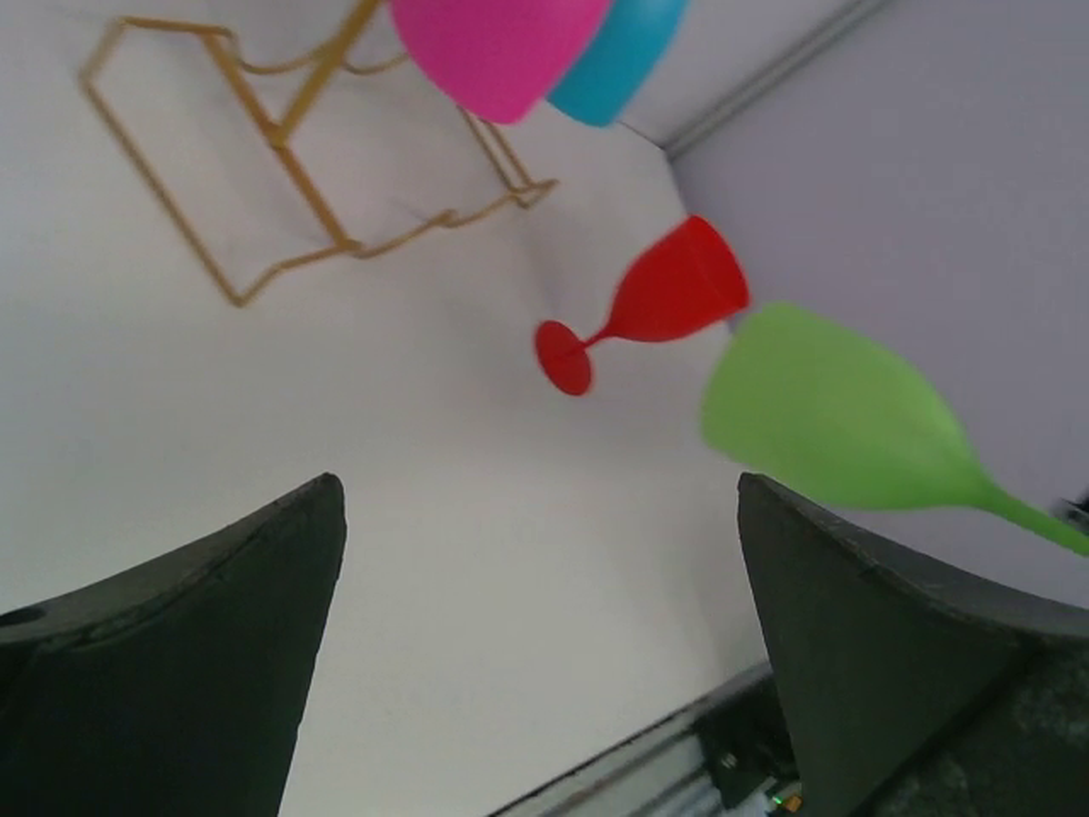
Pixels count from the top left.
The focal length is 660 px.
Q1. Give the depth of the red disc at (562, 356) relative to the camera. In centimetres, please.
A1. The camera is 59.8 cm from the red disc at (562, 356).

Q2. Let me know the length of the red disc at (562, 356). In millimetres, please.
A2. 74 mm end to end.

